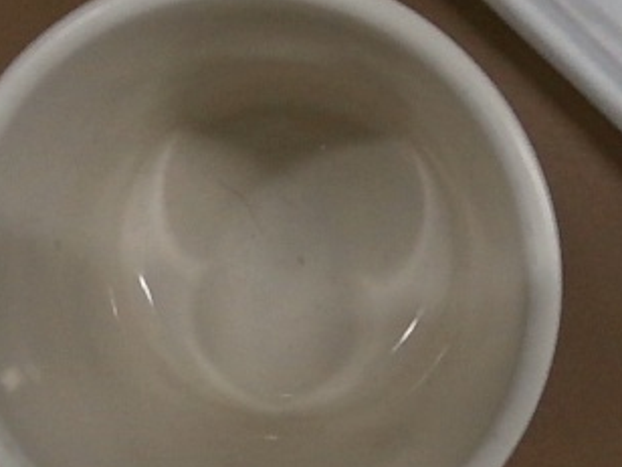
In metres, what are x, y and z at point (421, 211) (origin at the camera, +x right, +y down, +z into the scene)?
(0.026, -0.005, 0.184)

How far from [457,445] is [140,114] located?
0.296ft

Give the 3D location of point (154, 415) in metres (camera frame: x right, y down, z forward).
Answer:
(-0.033, 0.038, 0.163)

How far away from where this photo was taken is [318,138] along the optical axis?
0.623ft

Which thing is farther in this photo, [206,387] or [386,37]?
[206,387]

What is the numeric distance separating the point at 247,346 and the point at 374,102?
0.224ft

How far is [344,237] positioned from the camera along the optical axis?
0.193 meters

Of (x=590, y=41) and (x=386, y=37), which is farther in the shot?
(x=590, y=41)

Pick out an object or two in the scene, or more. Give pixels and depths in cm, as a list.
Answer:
- white mug [245, 273]: 19.4 cm

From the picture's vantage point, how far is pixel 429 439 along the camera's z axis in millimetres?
143

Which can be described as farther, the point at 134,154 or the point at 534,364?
the point at 134,154

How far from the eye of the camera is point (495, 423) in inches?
4.81

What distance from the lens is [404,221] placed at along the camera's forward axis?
0.187 meters

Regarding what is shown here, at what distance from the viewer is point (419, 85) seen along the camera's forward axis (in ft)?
0.456

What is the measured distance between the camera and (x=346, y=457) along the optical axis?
0.520 feet

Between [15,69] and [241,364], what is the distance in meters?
0.095

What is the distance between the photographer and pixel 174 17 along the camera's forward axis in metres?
0.130

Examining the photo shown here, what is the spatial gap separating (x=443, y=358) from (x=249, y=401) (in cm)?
5.0
